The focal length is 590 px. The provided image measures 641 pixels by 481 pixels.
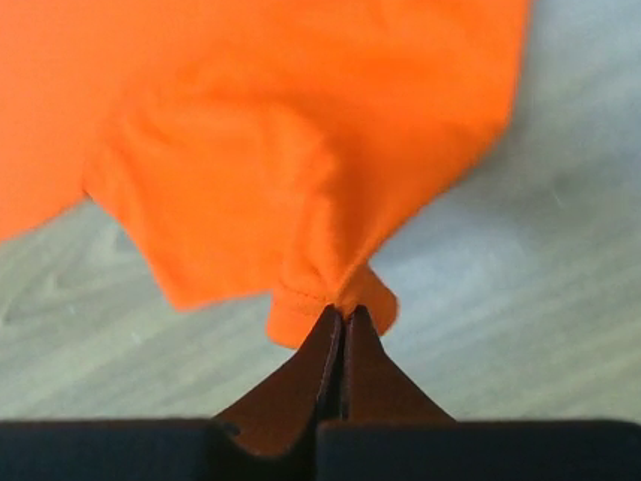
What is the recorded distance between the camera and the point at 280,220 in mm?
218

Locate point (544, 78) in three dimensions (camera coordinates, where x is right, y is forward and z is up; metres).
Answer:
(0.072, 0.183, 0.052)

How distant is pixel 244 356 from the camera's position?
0.865ft

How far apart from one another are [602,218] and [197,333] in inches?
6.94

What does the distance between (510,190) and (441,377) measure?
0.267ft

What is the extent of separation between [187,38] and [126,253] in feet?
0.331

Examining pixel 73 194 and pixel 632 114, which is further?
pixel 73 194

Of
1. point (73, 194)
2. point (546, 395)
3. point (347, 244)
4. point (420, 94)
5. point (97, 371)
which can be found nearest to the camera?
point (347, 244)

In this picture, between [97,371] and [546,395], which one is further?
[97,371]

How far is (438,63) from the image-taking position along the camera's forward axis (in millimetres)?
185

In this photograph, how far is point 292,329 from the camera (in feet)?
0.543

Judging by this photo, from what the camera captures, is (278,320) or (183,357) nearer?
(278,320)

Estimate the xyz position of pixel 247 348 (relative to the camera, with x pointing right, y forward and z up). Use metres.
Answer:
(-0.032, 0.262, -0.048)

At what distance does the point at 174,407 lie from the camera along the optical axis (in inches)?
11.41

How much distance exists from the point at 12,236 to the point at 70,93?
0.084m

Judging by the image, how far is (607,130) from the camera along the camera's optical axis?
181 millimetres

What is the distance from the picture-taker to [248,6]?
205 millimetres

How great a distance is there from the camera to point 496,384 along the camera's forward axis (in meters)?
0.224

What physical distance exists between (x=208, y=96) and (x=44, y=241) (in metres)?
0.120

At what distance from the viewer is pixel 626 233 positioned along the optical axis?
18.9cm

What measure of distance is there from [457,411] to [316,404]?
16.4 centimetres

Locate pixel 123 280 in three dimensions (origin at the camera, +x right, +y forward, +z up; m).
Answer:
(-0.089, 0.274, -0.018)

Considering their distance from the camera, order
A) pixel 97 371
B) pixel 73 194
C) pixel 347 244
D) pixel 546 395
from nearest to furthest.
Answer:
pixel 347 244 < pixel 546 395 < pixel 73 194 < pixel 97 371
